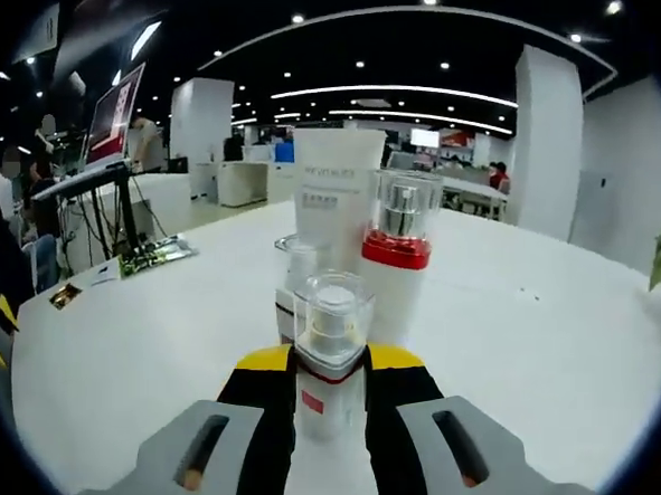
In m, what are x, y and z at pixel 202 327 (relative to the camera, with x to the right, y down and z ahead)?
(-0.136, 0.087, 0.216)

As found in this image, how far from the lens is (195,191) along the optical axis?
393.7 centimetres

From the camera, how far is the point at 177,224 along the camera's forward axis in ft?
5.574

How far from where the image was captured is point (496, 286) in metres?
0.317

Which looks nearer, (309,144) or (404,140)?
(309,144)

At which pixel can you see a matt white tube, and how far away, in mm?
(337, 192), 136 mm

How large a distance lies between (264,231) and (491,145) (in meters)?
6.210

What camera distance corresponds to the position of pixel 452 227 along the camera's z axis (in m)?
0.612

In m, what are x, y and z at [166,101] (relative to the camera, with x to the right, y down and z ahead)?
(-3.834, -3.403, 3.710)

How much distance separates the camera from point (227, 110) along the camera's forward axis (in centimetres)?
389.9

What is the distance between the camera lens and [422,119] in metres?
4.895

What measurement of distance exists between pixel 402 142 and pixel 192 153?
4.507 metres

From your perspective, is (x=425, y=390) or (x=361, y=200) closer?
(x=425, y=390)

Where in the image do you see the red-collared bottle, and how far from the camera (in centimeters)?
(396, 265), 11.6 centimeters

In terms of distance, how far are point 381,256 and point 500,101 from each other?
207.18 inches

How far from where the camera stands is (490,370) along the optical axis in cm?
17.1

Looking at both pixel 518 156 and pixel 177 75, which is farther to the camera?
pixel 177 75

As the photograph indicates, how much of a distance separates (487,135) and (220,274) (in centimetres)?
638.0

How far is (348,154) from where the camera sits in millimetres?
129

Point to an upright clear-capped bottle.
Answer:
[329, 349]
